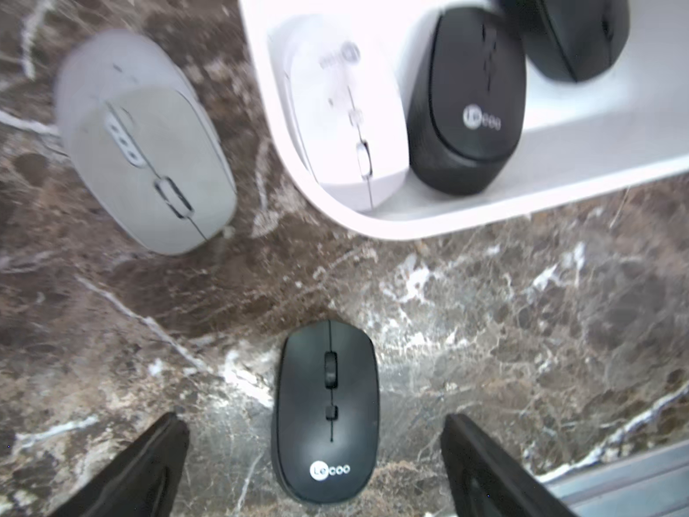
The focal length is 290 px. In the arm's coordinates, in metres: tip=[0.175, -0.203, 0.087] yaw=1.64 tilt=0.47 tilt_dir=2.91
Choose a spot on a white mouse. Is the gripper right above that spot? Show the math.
White mouse: pixel (137, 132)
Spot straight below the gripper: (296, 359)
Gap right in the picture ≈ -0.069 m
Gap up in the picture ≈ 0.102 m
Picture right, in the arm's axes = (cos(yaw), sin(yaw)) = (cos(1.64), sin(1.64)) = (-0.069, 0.998)
Picture up, in the arm's axes = (-sin(yaw), cos(yaw)) = (-0.998, -0.069)
Move = gap right × picture right + gap up × picture up = -0.069 × (-0.069, 0.998) + 0.102 × (-0.998, -0.069) = (-0.097, -0.076) m
Target = tip + move = (0.175, -0.203) + (-0.097, -0.076) = (0.078, -0.279) m
Distance to move = √((-0.097)² + (-0.076)²) = 0.123 m
Lined up (within 0.02 m)? 0.123 ≥ 0.02, so no
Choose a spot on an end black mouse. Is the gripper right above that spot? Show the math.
End black mouse: pixel (470, 90)
Spot straight below the gripper: (296, 359)
Gap right in the picture ≈ 0.089 m
Gap up in the picture ≈ 0.133 m
Picture right, in the arm's axes = (cos(yaw), sin(yaw)) = (cos(1.64), sin(1.64)) = (-0.069, 0.998)
Picture up, in the arm's axes = (-sin(yaw), cos(yaw)) = (-0.998, -0.069)
Move = gap right × picture right + gap up × picture up = 0.089 × (-0.069, 0.998) + 0.133 × (-0.998, -0.069) = (-0.139, 0.080) m
Target = tip + move = (0.175, -0.203) + (-0.139, 0.080) = (0.036, -0.123) m
Distance to move = √((-0.139)² + 0.080²) = 0.160 m
Lined up (within 0.02 m)? 0.160 ≥ 0.02, so no
